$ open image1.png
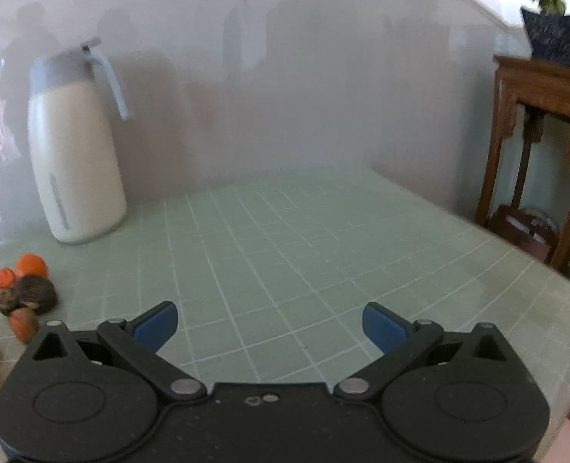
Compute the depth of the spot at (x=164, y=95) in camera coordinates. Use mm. 394 millimeters
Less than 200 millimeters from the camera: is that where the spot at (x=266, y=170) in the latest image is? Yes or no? No
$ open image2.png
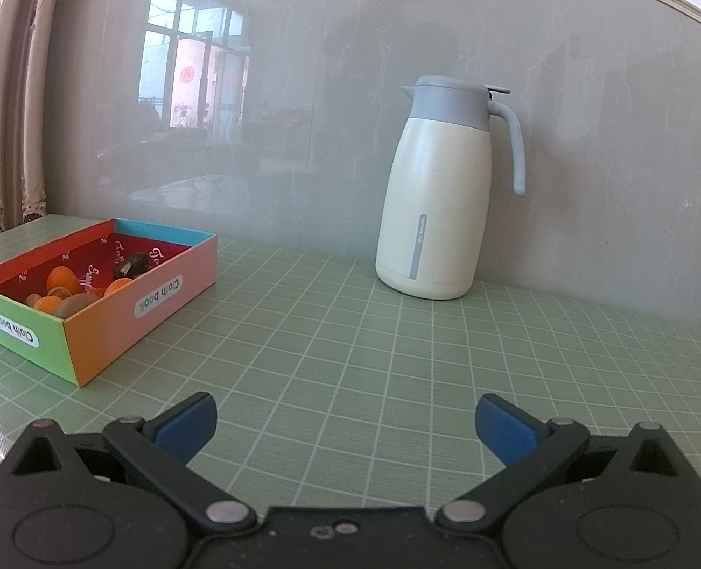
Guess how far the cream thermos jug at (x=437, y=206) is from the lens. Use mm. 434 millimeters
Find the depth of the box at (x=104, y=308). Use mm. 258 millimeters
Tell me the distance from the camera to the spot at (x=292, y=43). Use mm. 524 millimeters
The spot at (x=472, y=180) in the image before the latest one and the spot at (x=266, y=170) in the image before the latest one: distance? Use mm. 721 millimeters
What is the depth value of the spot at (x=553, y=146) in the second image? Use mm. 497 millimeters
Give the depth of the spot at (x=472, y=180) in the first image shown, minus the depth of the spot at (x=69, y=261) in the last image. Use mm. 413 millimeters
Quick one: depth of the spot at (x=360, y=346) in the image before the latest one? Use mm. 182 millimeters
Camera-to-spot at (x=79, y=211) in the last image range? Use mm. 699 millimeters
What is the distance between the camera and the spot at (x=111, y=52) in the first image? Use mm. 324 millimeters
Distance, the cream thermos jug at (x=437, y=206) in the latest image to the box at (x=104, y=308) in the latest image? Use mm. 347 millimeters
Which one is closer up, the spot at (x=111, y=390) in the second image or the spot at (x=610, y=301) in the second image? The spot at (x=111, y=390) in the second image
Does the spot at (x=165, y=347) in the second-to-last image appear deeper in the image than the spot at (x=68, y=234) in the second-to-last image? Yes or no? No
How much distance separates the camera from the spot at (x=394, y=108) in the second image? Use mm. 531 millimeters
